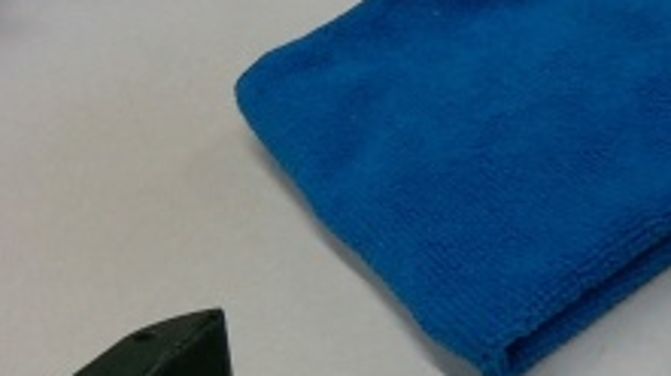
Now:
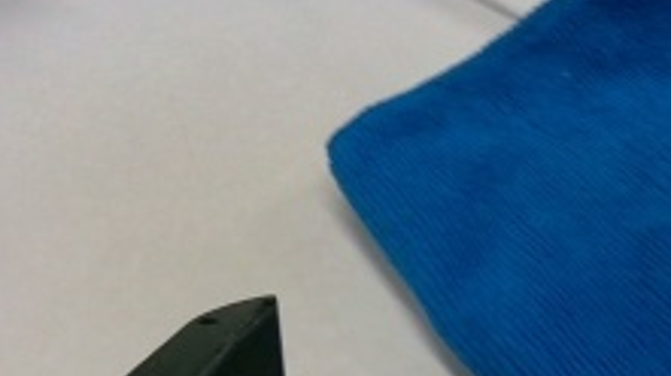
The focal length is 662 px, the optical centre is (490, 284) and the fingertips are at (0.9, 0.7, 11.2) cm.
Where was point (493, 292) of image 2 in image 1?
[357, 175]
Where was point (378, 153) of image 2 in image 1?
[271, 85]
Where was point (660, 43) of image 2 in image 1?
out of view
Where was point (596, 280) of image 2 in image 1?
[443, 158]
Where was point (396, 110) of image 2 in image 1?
[287, 53]
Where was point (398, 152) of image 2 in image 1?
[289, 84]
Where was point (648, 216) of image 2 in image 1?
[492, 108]
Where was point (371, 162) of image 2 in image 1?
[266, 92]
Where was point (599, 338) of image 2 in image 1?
[438, 196]
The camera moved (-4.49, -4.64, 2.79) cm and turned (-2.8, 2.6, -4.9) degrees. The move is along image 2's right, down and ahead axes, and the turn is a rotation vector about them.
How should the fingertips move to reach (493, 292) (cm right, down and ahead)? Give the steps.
Match in image 1: (357, 175)
Lens distortion: small
With the camera's turn undone = (357, 175) rotated by (2.8, -2.6, 4.9) degrees = (335, 128)
Parallax in y = 128 - 292 = -164 px
Pixels from centre = 128 - 284 = -156 px
Depth = (focal length * move down - pixels from centre * move ahead) / parallax = (662 * (-4.64) - (-156) * 2.79) / (-164) = (-3071.68 - (-435.24)) / (-164) = -2636.44 / (-164) = 16.1 cm
Right of the camera = (x - centre x) * depth / focal length = (493 - 490) * 16.1 / 662 = 0.1 cm
Down from the camera = (y - centre y) * depth / focal length = (292 - 284) * 16.1 / 662 = 0.2 cm
From the fingertips = (right, down, depth) - fingertips = (0.1, 0.2, 16.1) - (0.9, 0.7, 11.2) = (-0.8, -0.5, 4.9) cm
Between the fingers? no
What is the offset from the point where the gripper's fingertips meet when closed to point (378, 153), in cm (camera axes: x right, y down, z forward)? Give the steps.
Match in image 1: (271, 85)
Lens distortion: small
With the camera's turn undone = (271, 85) rotated by (2.8, -2.6, 4.9) degrees = (253, 26)
Parallax in y = 26 - 153 = -127 px
Pixels from centre = 26 - 284 = -258 px
Depth = (focal length * move down - pixels from centre * move ahead) / parallax = (662 * (-4.64) - (-258) * 2.79) / (-127) = (-3071.68 - (-719.82)) / (-127) = -2351.86 / (-127) = 18.5 cm
Right of the camera = (x - centre x) * depth / focal length = (378 - 490) * 18.5 / 662 = -3.1 cm
Down from the camera = (y - centre y) * depth / focal length = (153 - 284) * 18.5 / 662 = -3.7 cm
From the fingertips = (right, down, depth) - fingertips = (-3.1, -3.7, 18.5) - (0.9, 0.7, 11.2) = (-4.0, -4.4, 7.3) cm
Between the fingers? no
